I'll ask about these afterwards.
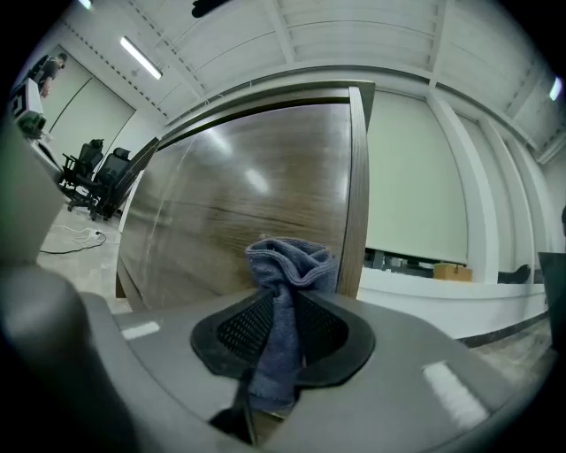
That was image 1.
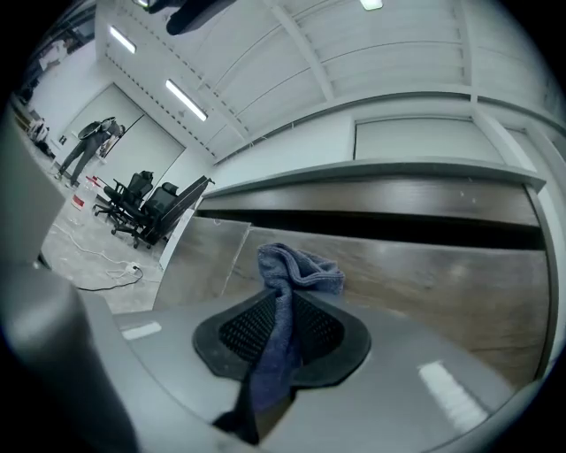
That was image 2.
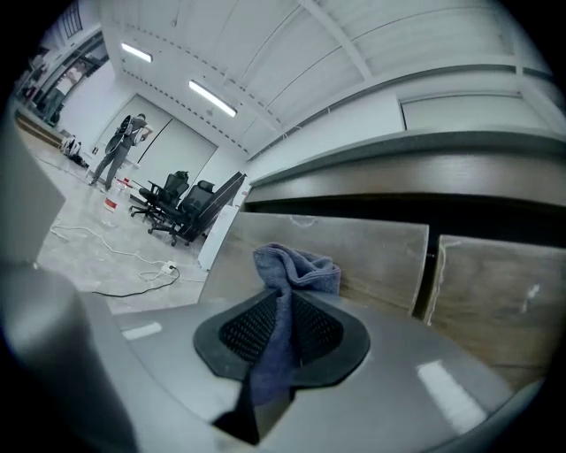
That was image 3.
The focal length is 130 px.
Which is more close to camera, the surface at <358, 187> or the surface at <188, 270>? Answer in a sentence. That's the surface at <358, 187>.
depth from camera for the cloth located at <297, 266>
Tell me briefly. 10.6 cm, roughly.
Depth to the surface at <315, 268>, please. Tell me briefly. Approximately 10.1 cm.
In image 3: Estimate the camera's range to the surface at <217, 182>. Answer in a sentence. I'd say 320.4 cm.
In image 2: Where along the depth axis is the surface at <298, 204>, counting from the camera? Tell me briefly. Maybe 16.7 cm.
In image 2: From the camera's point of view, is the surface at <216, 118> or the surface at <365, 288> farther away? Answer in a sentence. The surface at <216, 118> is more distant.
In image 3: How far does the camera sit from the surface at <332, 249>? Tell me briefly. 11.1 cm.
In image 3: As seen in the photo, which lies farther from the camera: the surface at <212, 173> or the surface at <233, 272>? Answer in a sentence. The more distant is the surface at <212, 173>.
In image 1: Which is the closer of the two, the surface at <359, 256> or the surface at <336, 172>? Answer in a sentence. The surface at <359, 256> sits closer.
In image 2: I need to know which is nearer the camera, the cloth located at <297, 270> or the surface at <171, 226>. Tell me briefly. The cloth located at <297, 270>, by the look of it.
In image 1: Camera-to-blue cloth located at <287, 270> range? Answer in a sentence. The blue cloth located at <287, 270> sits about 10.1 cm away.
